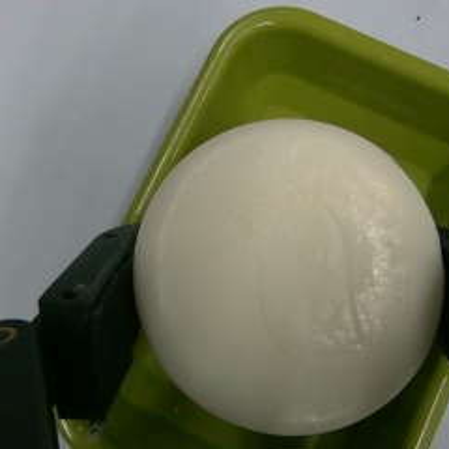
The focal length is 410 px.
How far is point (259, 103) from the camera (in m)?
0.14
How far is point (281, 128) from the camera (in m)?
0.08
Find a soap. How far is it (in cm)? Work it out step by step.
Position in the image: (290, 266)
Edge pixels: (135, 277), (442, 277)
Size in the image = 442 - 135 = 307 px
True size ≈ 5.9 cm
Distance from the camera = focal length * true size / size in the image = 410 * 5.9 / 307 = 7.9 cm
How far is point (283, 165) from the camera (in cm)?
7.7
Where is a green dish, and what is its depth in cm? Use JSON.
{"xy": [292, 66], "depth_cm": 12.8}
